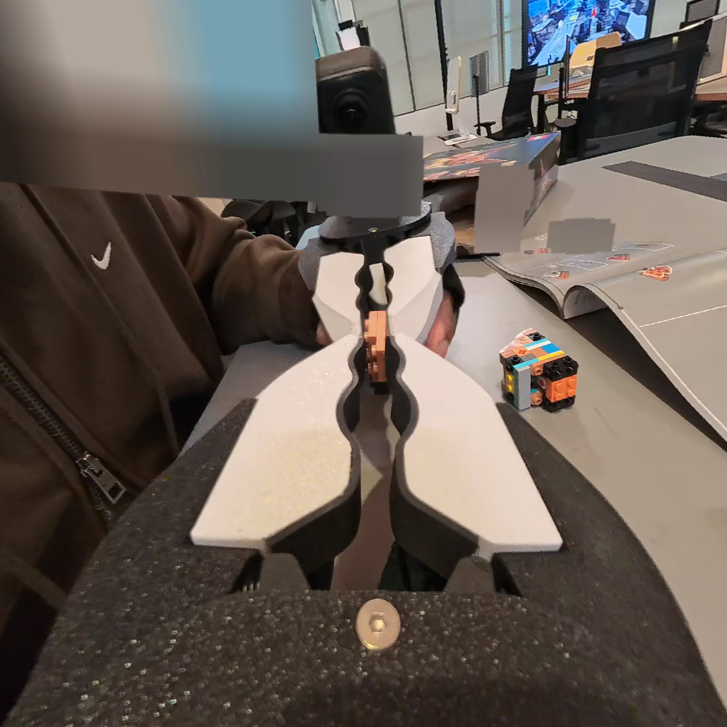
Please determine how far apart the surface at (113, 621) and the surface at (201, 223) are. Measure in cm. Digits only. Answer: 38.3
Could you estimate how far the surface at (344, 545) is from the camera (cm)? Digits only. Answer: 7.6
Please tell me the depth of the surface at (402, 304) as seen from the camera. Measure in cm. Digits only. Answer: 16.7
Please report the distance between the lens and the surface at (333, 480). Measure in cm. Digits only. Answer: 7.5
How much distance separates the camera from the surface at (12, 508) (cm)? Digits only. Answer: 17.7
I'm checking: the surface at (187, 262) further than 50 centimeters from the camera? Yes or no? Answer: No.
